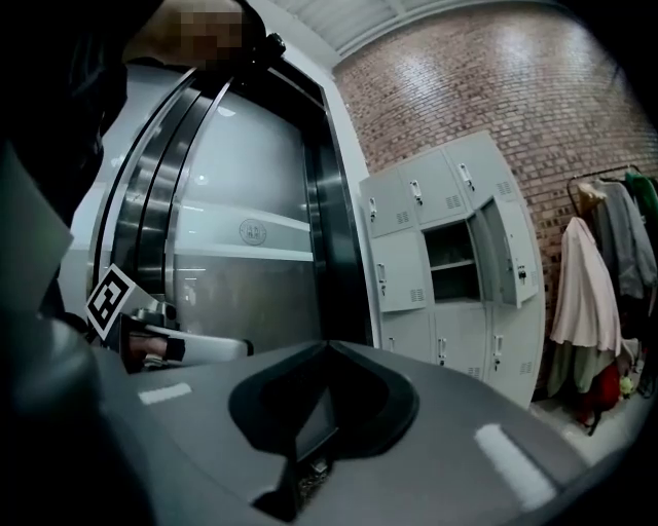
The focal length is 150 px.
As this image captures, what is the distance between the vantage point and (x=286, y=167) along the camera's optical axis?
3.056 feet

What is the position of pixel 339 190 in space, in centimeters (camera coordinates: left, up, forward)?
(-6.3, 45.2, 94.4)

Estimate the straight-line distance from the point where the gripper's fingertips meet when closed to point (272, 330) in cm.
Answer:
66.2

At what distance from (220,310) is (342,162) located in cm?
115.1

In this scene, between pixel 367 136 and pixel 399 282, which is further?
pixel 367 136

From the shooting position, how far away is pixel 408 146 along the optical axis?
123.8cm

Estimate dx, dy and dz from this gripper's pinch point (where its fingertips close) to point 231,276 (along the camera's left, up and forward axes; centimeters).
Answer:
(39.8, -1.3, 47.2)

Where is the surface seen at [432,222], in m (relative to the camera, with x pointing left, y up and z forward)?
(-0.560, 0.211, 0.749)

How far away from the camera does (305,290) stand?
0.841 meters

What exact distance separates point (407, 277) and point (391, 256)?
0.151 metres

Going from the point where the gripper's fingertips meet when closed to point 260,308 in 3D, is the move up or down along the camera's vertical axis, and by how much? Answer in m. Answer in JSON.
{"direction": "down", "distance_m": 0.159}

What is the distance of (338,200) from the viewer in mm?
945

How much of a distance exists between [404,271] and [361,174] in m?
0.980

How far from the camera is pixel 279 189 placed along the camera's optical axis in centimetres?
85.3

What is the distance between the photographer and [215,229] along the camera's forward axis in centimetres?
55.9

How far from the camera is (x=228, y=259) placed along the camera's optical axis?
58.2 cm

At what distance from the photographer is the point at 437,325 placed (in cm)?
69.4

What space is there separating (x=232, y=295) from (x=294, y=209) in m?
0.601

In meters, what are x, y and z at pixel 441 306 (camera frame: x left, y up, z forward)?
(-0.580, -0.238, 0.690)

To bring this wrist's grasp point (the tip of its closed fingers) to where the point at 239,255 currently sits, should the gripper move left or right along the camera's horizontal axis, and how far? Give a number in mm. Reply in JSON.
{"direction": "left", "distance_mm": 388}

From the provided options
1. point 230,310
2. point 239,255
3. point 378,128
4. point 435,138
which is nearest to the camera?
point 230,310

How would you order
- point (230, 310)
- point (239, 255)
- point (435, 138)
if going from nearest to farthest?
point (230, 310) → point (239, 255) → point (435, 138)

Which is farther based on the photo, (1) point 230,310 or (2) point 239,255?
(2) point 239,255

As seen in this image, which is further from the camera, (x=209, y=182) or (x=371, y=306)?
(x=371, y=306)

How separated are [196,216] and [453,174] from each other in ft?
4.195

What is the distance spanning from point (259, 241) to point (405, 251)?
0.770m

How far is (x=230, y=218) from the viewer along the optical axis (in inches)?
24.30
